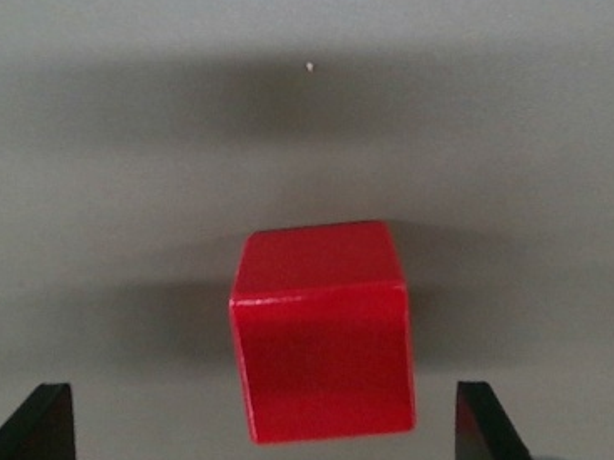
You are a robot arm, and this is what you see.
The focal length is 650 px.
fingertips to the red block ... 3.2 centimeters
